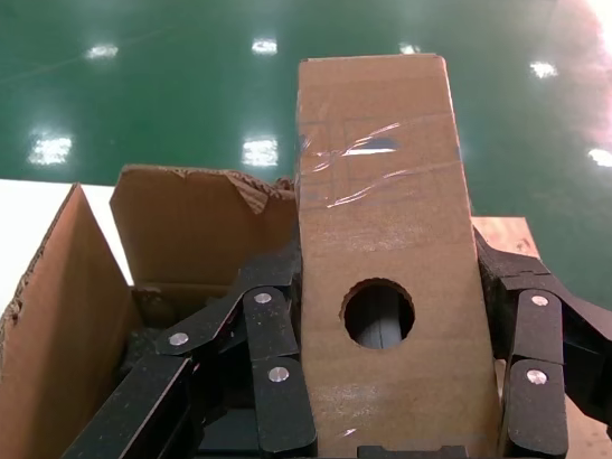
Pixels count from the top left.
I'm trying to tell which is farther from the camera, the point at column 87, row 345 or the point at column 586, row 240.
That's the point at column 586, row 240.

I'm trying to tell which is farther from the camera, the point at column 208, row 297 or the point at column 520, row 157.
That's the point at column 520, row 157.

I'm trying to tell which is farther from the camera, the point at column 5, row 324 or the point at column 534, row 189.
That's the point at column 534, row 189.

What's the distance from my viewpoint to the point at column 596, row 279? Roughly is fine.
About 138cm from the camera.

